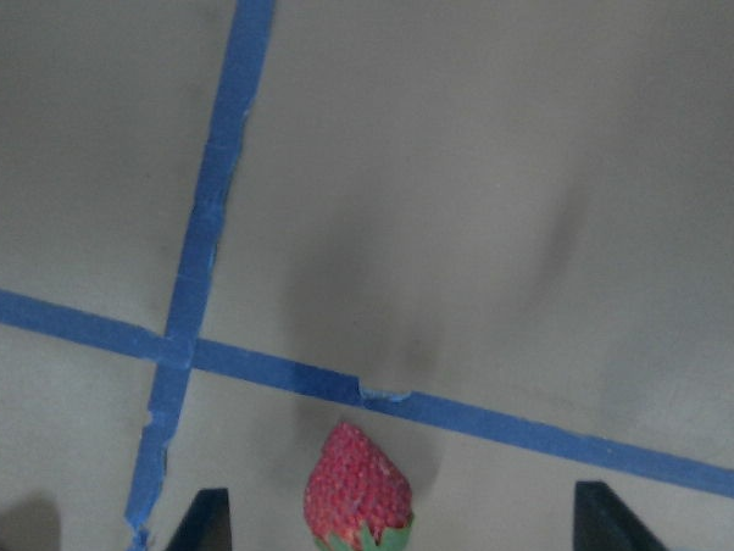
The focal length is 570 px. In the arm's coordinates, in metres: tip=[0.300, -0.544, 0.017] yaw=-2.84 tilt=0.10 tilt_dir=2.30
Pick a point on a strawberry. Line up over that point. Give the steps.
Strawberry: pixel (357, 493)
Going straight down, the gripper lands at: (398, 498)
Offset right in the picture ≈ -0.012 m
Offset up in the picture ≈ 0.007 m
Picture right, in the arm's axes = (cos(yaw), sin(yaw)) = (cos(-2.84), sin(-2.84)) = (-0.955, -0.297)
Picture up, in the arm's axes = (-sin(yaw), cos(yaw)) = (0.297, -0.955)
Move = offset right * picture right + offset up * picture up = -0.012 * (-0.955, -0.297) + 0.007 * (0.297, -0.955) = (0.014, -0.003) m
Target = tip + move = (0.300, -0.544) + (0.014, -0.003) = (0.314, -0.547) m
Distance to move = sqrt(0.014^2 + (-0.003)^2) = 0.014 m
Already lined up (within 0.02 m)? 0.014 < 0.02, so yes
